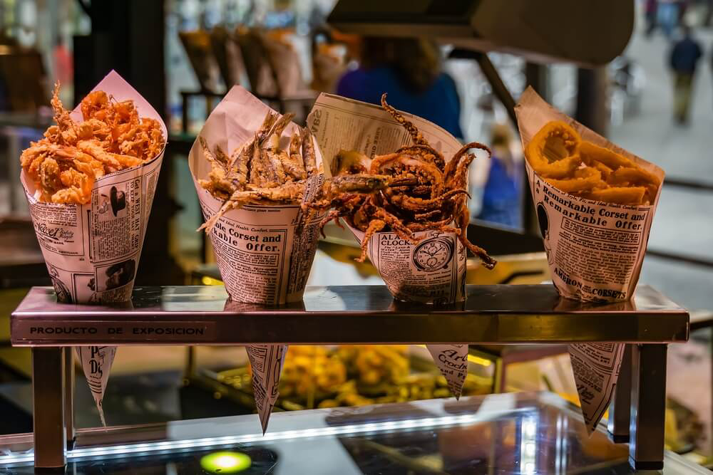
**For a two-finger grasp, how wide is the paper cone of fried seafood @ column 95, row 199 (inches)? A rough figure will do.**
4 inches

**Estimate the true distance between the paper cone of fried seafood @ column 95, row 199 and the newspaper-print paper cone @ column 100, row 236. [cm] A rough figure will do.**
3 centimeters

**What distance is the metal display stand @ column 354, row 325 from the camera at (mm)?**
1047 millimeters

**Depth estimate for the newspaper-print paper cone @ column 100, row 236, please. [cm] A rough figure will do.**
104 centimeters

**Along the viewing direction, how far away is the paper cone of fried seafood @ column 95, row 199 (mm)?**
1028 millimeters

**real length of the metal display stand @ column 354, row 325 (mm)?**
509 millimeters

